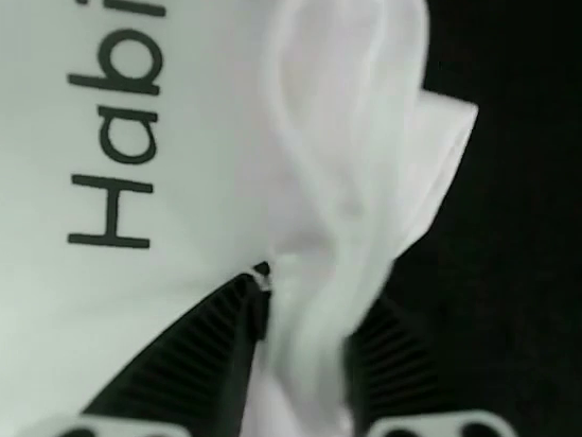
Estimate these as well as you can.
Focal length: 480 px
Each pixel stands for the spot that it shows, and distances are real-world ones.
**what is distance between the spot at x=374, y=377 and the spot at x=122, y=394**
The distance separating the spot at x=374, y=377 and the spot at x=122, y=394 is roughly 53 mm.

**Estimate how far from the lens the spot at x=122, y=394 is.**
In this image, the depth of the spot at x=122, y=394 is roughly 101 mm.

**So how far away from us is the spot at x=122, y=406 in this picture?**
In this image, the depth of the spot at x=122, y=406 is roughly 99 mm.

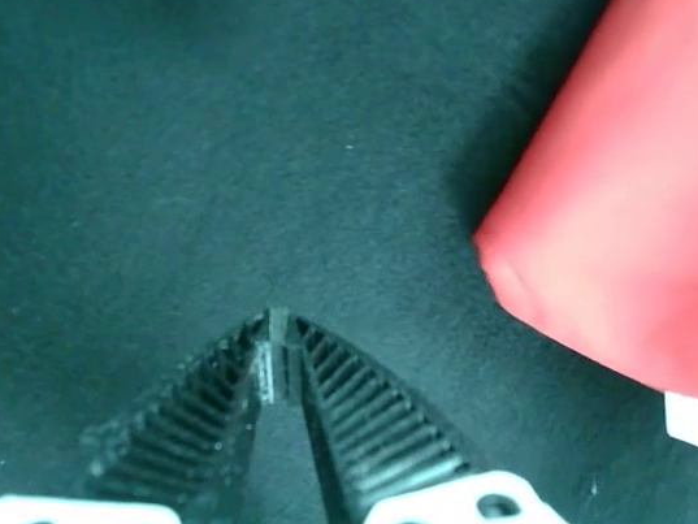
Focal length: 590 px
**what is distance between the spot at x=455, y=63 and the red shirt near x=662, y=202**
The distance separating the spot at x=455, y=63 and the red shirt near x=662, y=202 is roughly 78 mm.

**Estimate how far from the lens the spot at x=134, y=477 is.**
In this image, the depth of the spot at x=134, y=477 is roughly 82 mm.

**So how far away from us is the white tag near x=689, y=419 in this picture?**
In this image, the depth of the white tag near x=689, y=419 is roughly 208 mm.

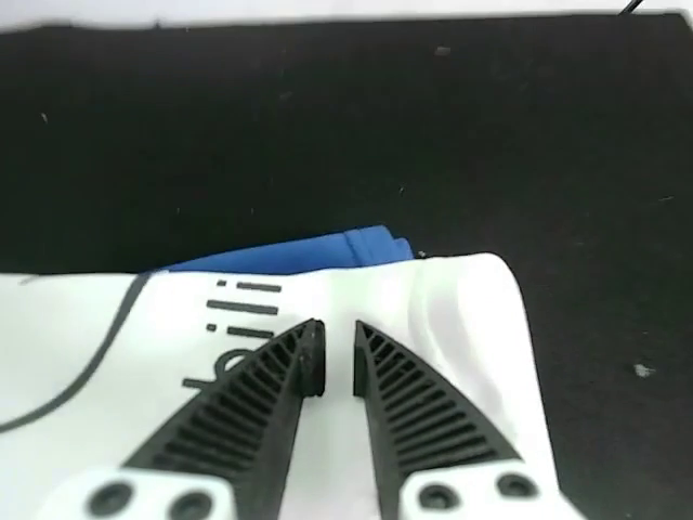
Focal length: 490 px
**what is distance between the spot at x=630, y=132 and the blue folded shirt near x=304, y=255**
The distance separating the spot at x=630, y=132 and the blue folded shirt near x=304, y=255 is roughly 217 mm.

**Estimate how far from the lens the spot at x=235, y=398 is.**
In this image, the depth of the spot at x=235, y=398 is roughly 101 mm.

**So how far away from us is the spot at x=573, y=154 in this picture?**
In this image, the depth of the spot at x=573, y=154 is roughly 274 mm.

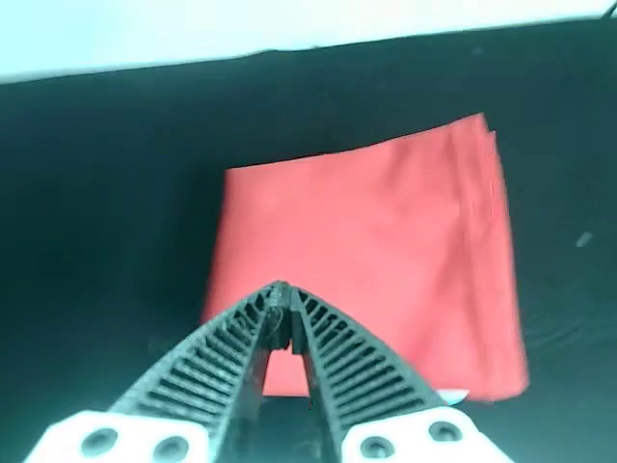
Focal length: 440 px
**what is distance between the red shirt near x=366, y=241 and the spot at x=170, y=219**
The distance separating the red shirt near x=366, y=241 and the spot at x=170, y=219 is roughly 161 mm.

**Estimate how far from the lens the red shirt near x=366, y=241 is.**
In this image, the depth of the red shirt near x=366, y=241 is roughly 354 mm.

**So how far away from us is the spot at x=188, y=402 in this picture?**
In this image, the depth of the spot at x=188, y=402 is roughly 85 mm.

